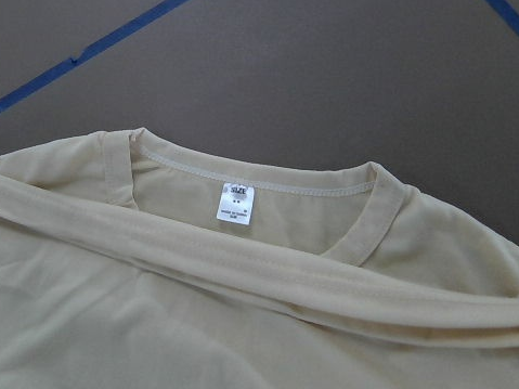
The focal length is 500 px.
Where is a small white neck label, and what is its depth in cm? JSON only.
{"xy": [236, 202], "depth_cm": 32.0}
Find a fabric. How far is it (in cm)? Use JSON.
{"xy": [75, 261], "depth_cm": 32.7}
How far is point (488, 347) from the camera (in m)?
0.270
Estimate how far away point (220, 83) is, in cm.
34.8
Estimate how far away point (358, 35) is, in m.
0.342
